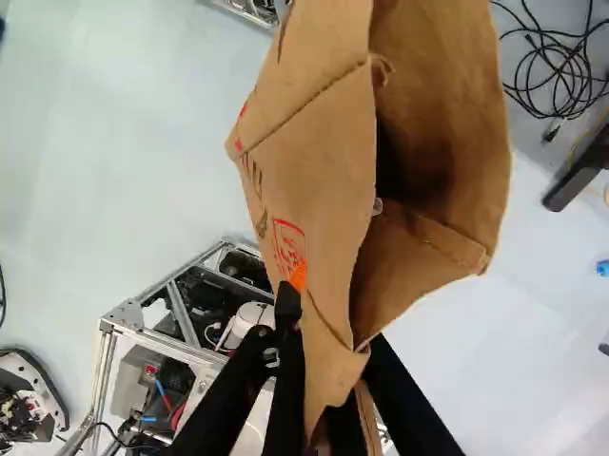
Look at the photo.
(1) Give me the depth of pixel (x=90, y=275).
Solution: 0.976 m.
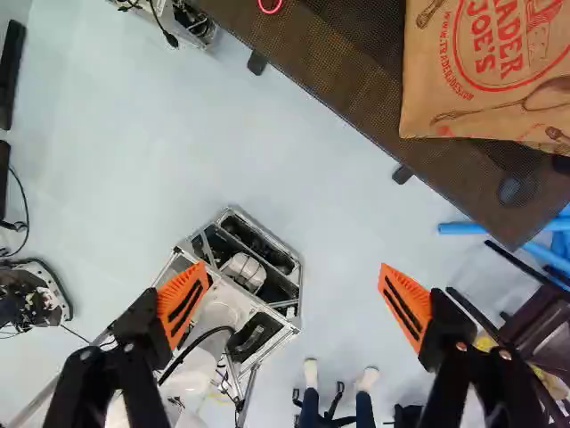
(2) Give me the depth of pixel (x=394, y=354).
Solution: 1.604 m.
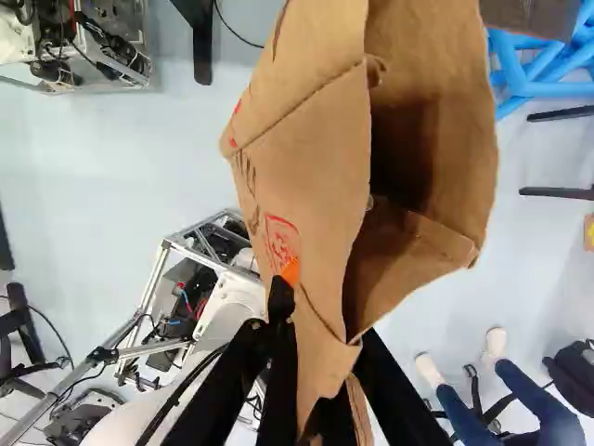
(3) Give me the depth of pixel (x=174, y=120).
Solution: 1.029 m.
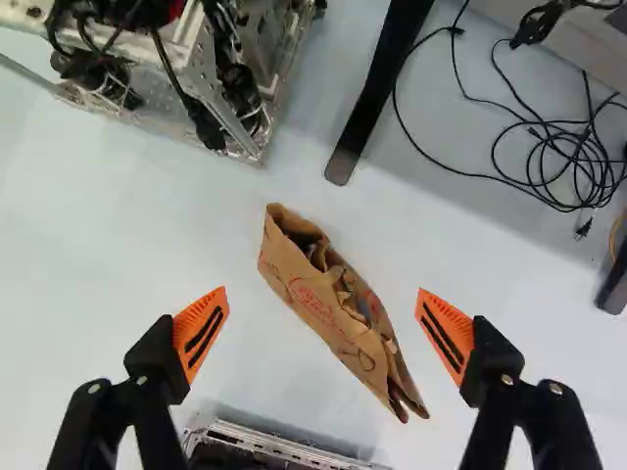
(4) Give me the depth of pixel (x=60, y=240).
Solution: 0.644 m.
